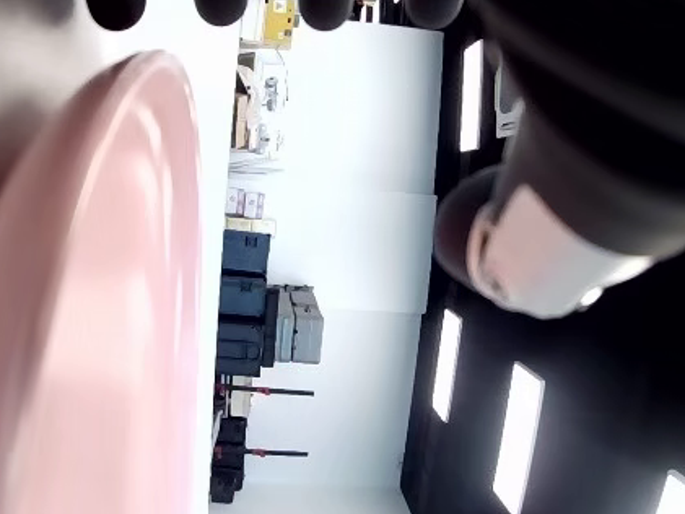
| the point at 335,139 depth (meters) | 3.50 |
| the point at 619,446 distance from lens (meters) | 2.31 |
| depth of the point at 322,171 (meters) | 3.53 |
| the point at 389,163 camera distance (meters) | 3.57 |
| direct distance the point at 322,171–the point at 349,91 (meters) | 0.44 |
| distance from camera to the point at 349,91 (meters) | 3.45 |
